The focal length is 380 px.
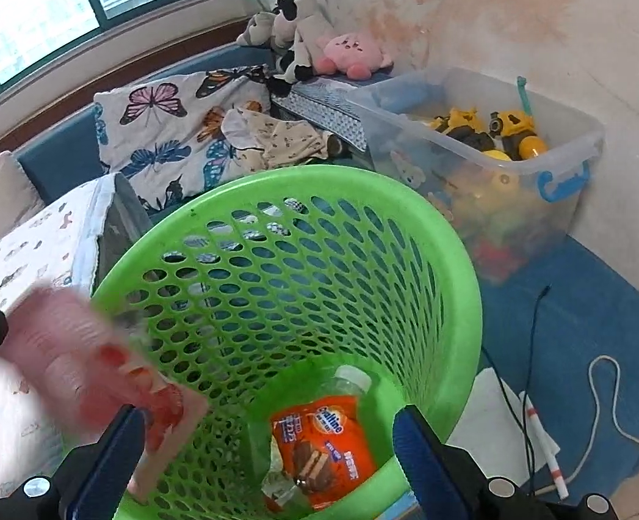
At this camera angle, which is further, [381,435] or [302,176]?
[381,435]

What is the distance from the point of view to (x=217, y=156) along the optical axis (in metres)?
1.05

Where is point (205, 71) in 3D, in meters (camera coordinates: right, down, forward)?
(-0.357, -0.646, 1.117)

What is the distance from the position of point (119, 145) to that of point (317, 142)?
62.8cm

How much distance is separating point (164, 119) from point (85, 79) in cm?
93.0

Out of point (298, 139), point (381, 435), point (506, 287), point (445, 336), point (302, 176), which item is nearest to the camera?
point (445, 336)

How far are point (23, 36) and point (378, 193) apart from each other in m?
2.24

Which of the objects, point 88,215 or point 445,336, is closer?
point 445,336

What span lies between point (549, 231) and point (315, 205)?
51.3 centimetres

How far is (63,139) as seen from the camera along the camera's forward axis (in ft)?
3.39

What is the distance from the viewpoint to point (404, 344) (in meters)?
0.32

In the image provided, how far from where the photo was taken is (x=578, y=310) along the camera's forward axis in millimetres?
525

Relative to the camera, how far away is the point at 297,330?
0.39 meters

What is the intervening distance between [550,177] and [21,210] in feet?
4.64

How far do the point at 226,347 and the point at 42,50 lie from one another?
2.12 metres

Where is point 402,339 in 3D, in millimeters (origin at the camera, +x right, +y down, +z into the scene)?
(74, 68, 322)

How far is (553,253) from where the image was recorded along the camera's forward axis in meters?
0.62

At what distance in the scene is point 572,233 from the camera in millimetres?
645

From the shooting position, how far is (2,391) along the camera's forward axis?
0.23m

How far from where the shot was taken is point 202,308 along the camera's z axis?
0.33 meters

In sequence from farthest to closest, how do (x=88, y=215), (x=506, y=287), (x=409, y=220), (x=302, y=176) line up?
(x=506, y=287) → (x=88, y=215) → (x=302, y=176) → (x=409, y=220)

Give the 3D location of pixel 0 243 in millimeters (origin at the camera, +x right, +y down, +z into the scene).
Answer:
(-558, -52, 493)

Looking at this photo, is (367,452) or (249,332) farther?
(249,332)
